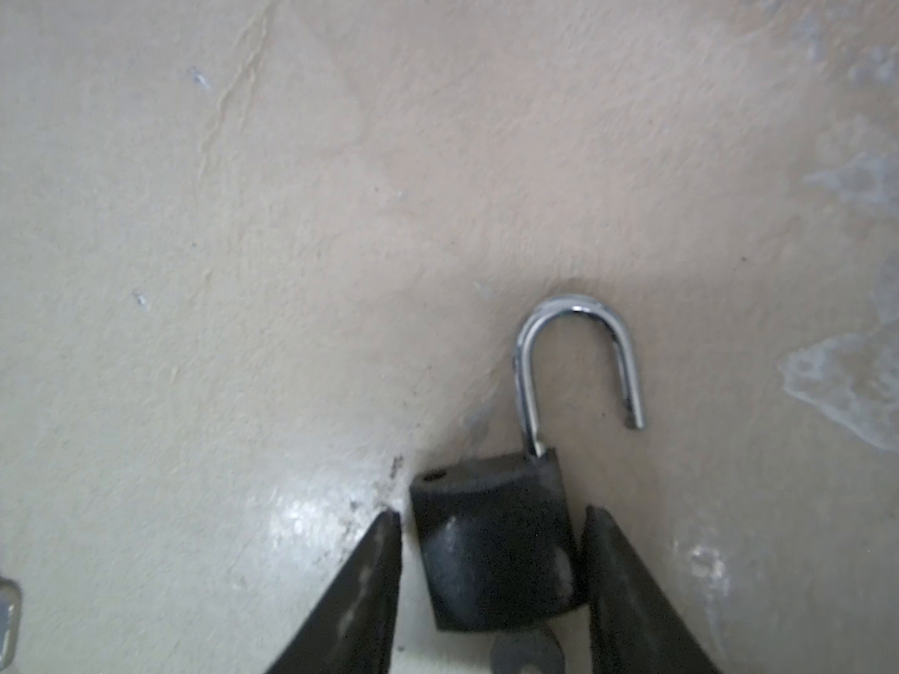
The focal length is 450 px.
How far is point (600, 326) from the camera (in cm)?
9.8
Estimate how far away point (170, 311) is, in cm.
11.1
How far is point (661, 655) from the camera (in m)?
0.060
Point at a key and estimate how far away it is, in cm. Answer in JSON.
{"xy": [527, 662], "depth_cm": 9.6}
